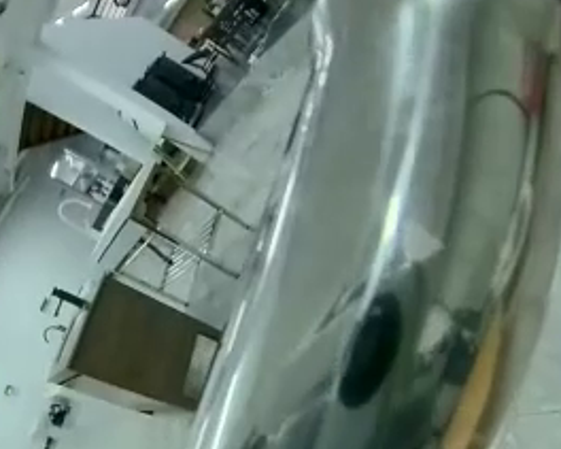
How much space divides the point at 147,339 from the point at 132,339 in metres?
0.08

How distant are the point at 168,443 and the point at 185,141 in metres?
3.61

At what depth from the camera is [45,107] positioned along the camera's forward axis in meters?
4.00

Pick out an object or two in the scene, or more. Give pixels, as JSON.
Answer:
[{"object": "shiny metal wand", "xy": [400, 175]}]

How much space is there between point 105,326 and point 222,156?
2.83 metres

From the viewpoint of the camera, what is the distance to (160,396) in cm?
123.1

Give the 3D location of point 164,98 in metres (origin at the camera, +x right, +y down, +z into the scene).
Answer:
(-1.484, -1.769, 4.322)

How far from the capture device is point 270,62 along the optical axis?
12.197 feet

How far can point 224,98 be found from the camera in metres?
4.03

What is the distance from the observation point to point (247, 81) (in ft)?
12.53

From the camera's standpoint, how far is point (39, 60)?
132.20 inches

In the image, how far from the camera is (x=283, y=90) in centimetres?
334.6

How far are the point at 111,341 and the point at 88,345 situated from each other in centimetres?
10.9

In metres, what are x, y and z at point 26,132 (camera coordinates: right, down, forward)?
(-4.057, -1.836, 4.564)

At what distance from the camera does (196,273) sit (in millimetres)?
2445
